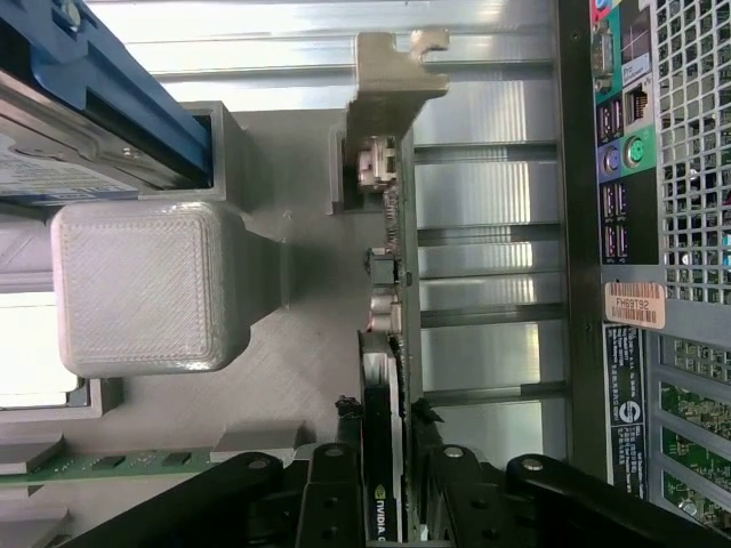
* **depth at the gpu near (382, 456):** 0.137 metres.
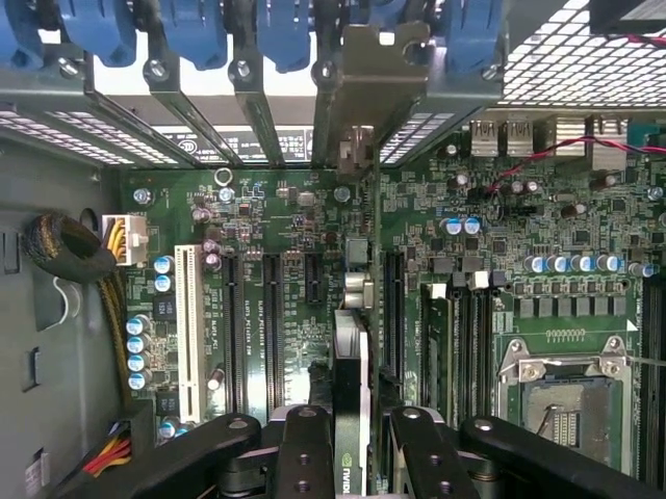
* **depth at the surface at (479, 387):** 0.217 metres.
